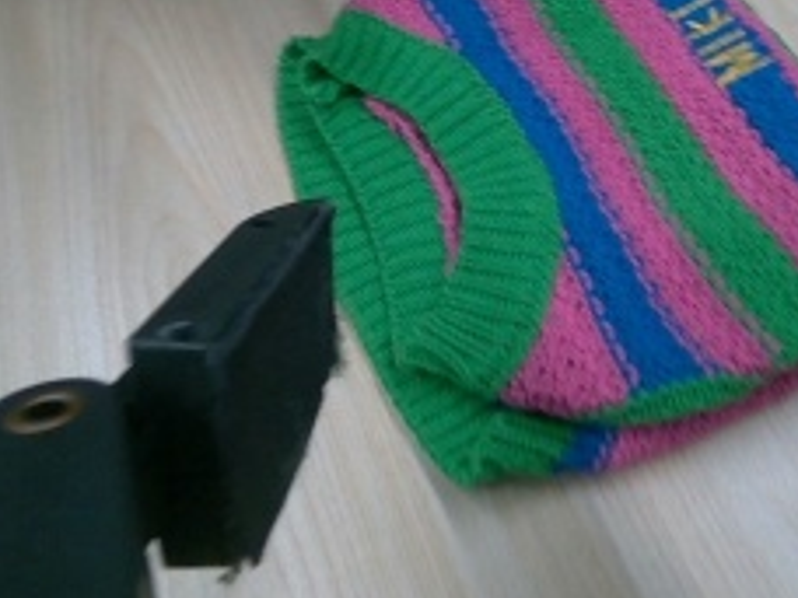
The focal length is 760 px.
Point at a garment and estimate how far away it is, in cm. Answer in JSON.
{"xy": [617, 141], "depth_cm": 19.4}
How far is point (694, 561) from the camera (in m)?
0.153
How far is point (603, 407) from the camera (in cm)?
15.5
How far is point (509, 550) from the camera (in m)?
0.157
